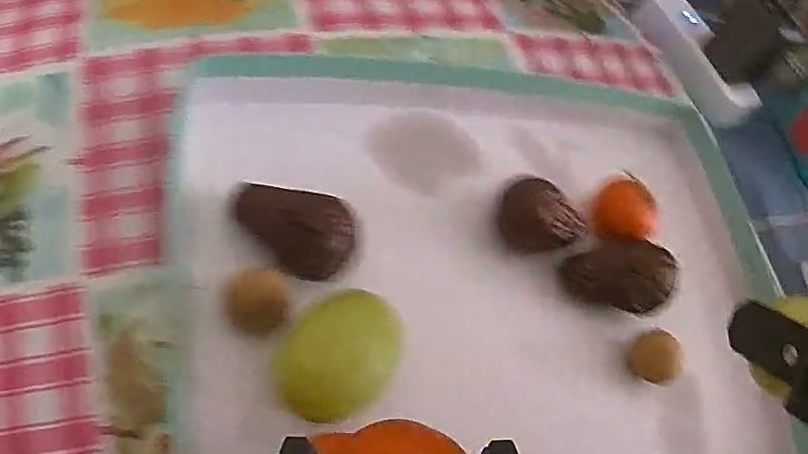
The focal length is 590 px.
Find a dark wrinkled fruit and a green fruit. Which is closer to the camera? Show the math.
Dark wrinkled fruit: pixel (304, 228), depth ≈ 21.1 cm
Green fruit: pixel (336, 361), depth ≈ 18.8 cm
Depths: 18.8 < 21.1
Closer: green fruit
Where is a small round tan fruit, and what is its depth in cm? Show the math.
Pixel: (257, 297)
Endpoints: (257, 268), (257, 335)
Span in the image = 335 - 268 = 67 px
True span ≈ 2.4 cm
Depth = focal length × true span / span in the image = 590 × 2.4 / 67 = 21.1 cm
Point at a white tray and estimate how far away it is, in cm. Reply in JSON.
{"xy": [501, 358], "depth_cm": 24.1}
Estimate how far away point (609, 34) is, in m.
0.356
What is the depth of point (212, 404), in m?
0.204
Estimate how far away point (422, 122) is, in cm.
28.3
